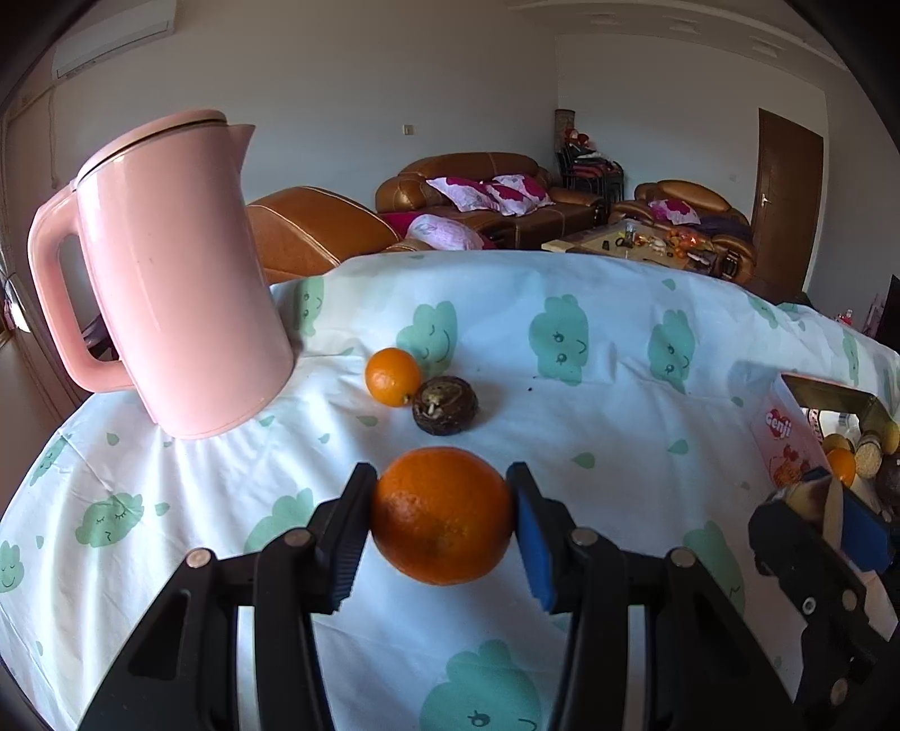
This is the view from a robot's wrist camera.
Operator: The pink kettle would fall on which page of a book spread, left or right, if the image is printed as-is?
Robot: Left.
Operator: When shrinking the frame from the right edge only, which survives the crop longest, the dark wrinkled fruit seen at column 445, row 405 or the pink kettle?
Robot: The pink kettle.
